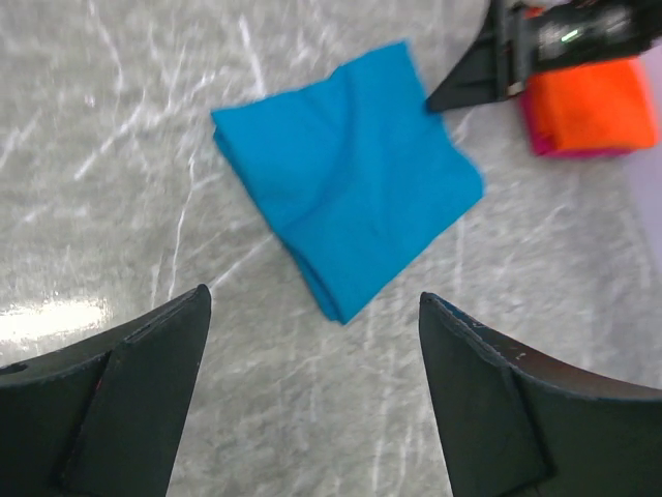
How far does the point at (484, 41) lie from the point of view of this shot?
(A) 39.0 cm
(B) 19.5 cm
(A)
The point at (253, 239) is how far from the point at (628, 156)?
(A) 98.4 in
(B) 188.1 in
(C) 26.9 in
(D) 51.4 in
(C)
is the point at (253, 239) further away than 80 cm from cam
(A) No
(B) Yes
(A)
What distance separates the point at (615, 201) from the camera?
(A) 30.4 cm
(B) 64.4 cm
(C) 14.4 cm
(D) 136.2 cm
(B)
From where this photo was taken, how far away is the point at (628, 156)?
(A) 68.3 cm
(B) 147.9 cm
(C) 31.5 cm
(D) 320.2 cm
(A)
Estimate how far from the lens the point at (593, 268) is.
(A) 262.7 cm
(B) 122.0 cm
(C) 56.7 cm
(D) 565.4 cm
(C)
